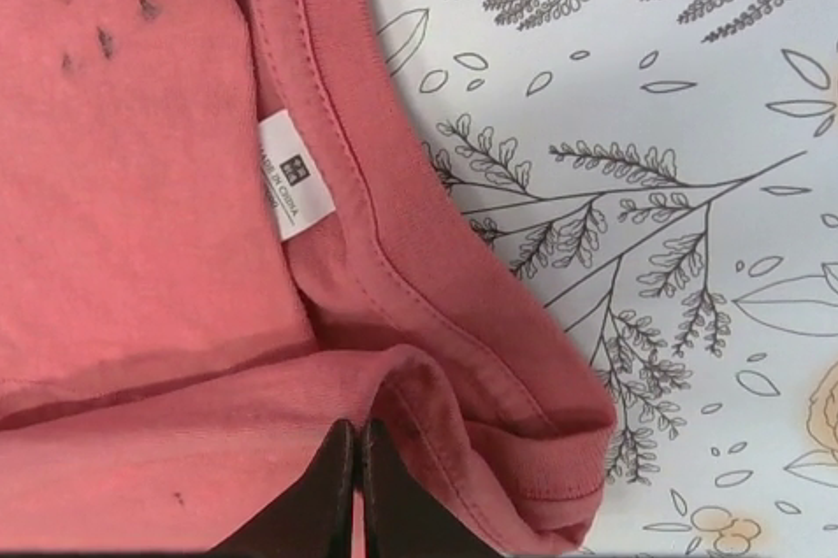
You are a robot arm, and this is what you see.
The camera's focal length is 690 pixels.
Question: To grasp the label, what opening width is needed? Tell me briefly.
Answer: 12 mm wide.

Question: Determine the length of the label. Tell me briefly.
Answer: Around 25 mm long.

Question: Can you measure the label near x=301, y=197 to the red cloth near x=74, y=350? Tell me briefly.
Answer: Roughly 95 mm.

